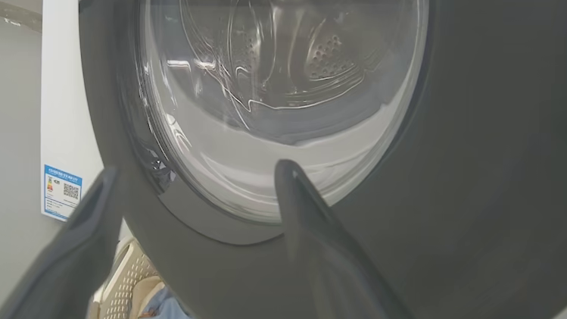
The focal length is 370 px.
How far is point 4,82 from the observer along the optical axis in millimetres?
908

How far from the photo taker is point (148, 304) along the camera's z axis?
0.491 metres

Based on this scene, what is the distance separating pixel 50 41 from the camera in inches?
17.18

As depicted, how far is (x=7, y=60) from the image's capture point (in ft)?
3.277

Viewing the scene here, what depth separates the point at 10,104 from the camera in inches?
33.36

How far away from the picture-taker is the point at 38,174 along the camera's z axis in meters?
0.707

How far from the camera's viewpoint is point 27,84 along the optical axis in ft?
3.090

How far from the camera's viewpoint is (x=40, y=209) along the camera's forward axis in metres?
0.644
